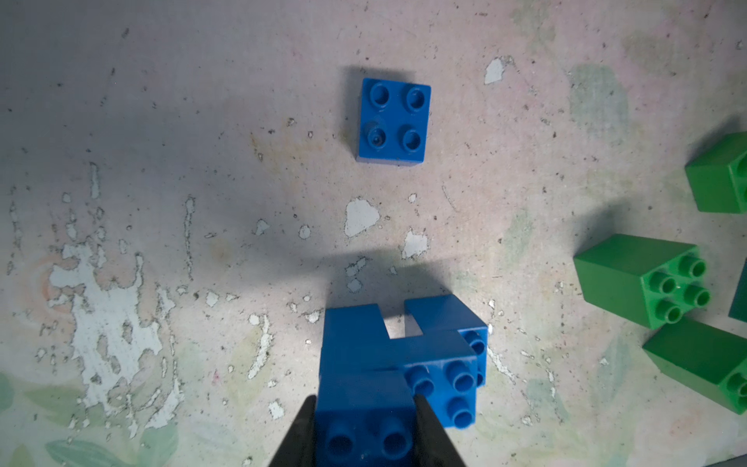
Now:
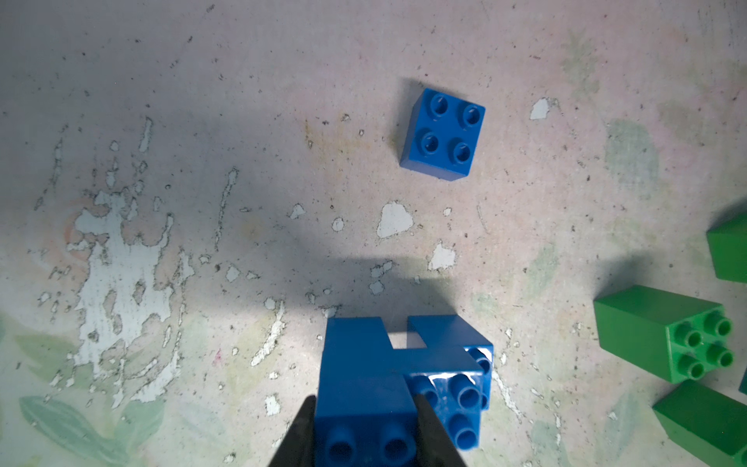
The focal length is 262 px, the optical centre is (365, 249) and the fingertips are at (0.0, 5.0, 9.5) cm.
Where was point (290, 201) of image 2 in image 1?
[252, 218]
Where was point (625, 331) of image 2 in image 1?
[605, 284]
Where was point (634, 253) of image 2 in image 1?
[610, 202]
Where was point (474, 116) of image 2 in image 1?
[419, 98]
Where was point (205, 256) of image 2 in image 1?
[182, 287]
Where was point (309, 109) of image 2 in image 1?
[252, 120]
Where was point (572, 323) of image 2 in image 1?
[554, 283]
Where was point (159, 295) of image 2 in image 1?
[147, 331]
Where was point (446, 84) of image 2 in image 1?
[390, 64]
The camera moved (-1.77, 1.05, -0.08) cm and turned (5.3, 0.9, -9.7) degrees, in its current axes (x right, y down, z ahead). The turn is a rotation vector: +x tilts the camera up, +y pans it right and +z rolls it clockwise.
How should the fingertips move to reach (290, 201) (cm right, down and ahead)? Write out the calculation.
Same point in image 1: (252, 218)
Lens distortion: small
With the camera's turn undone = (252, 218) rotated by (-5.3, -0.9, 9.7) degrees = (253, 223)
Disparity in x = 253 - 290 = -37 px
Pixels from centre = 253 - 365 = -112 px
Depth = (focal length * move right - pixels from centre * move ahead) / disparity = (262 * (-1.77) - (-112) * (-0.08)) / (-37) = (-463.74 - 8.96) / (-37) = -472.7 / (-37) = 12.8 cm
Right of the camera = (x - centre x) * depth / focal length = (290 - 365) * 12.8 / 262 = -3.7 cm
Down from the camera = (y - centre y) * depth / focal length = (201 - 249) * 12.8 / 262 = -2.3 cm
From the fingertips = (right, down, depth) - fingertips = (-3.7, -2.3, 12.8) - (0.0, 5.0, 9.5) = (-3.7, -7.3, 3.3) cm
If I closed now, would that point be between the fingertips? no
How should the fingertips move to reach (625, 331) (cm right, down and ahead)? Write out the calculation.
Same point in image 1: (605, 284)
Lens distortion: small
With the camera's turn undone = (605, 284) rotated by (-5.3, -0.9, 9.7) degrees = (592, 349)
Disparity in x = 592 - 625 = -33 px
Pixels from centre = 592 - 365 = 227 px
Depth = (focal length * move right - pixels from centre * move ahead) / disparity = (262 * (-1.77) - 227 * (-0.08)) / (-33) = (-463.74 - (-18.16)) / (-33) = -445.58 / (-33) = 13.5 cm
Right of the camera ~ 13.5 cm
Down from the camera ~ 3.9 cm
From the fingertips = (right, down, depth) - fingertips = (13.5, 3.9, 13.5) - (0.0, 5.0, 9.5) = (13.5, -1.1, 4.0) cm
If I closed now, would that point be between the fingertips? no
